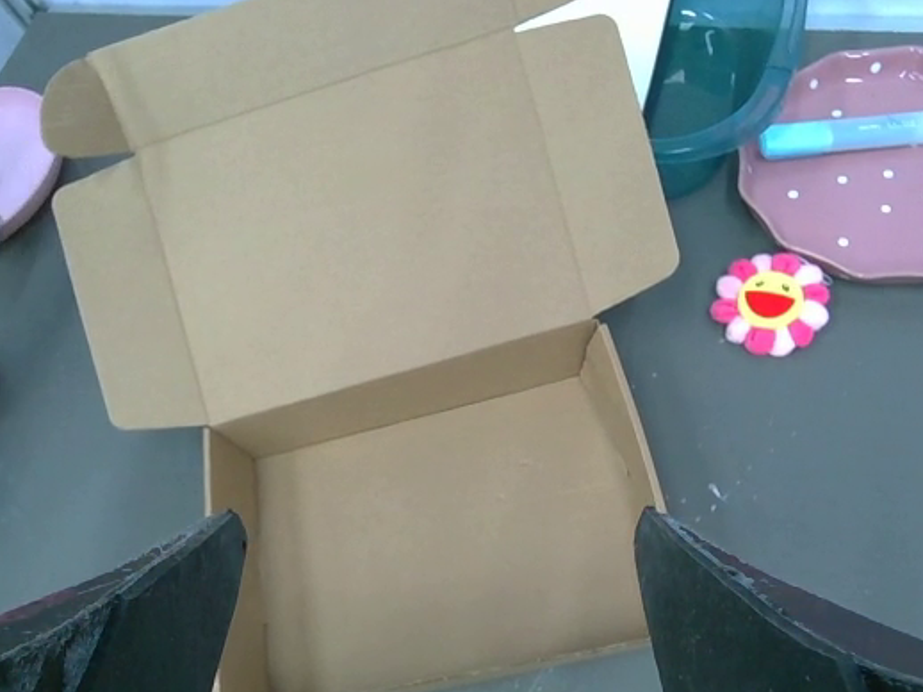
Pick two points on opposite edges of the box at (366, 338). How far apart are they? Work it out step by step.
Real size ~ 35.3 cm
Endpoints: (107, 401), (674, 265)
Size in pixels = sqrt((674 - 107)**2 + (401 - 265)**2) = 583 px
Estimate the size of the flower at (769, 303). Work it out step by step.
Real size ~ 6.7 cm
Endpoints: (716, 300), (826, 308)
Size in pixels = sqrt((826 - 716)**2 + (308 - 300)**2) = 110 px
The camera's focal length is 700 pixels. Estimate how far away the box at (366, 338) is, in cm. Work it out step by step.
Depth = focal length * real size / size in pixels = 700 * 35.3 / 583 = 42.4 cm
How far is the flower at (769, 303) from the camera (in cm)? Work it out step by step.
Depth = focal length * real size / size in pixels = 700 * 6.7 / 110 = 42.6 cm
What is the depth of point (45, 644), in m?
0.08
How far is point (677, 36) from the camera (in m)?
0.55
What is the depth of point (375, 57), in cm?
42.0
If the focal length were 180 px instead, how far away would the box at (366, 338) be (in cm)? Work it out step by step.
Depth = focal length * real size / size in pixels = 180 * 35.3 / 583 = 10.9 cm
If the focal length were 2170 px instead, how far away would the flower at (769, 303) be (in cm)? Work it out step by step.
Depth = focal length * real size / size in pixels = 2170 * 6.7 / 110 = 132.2 cm
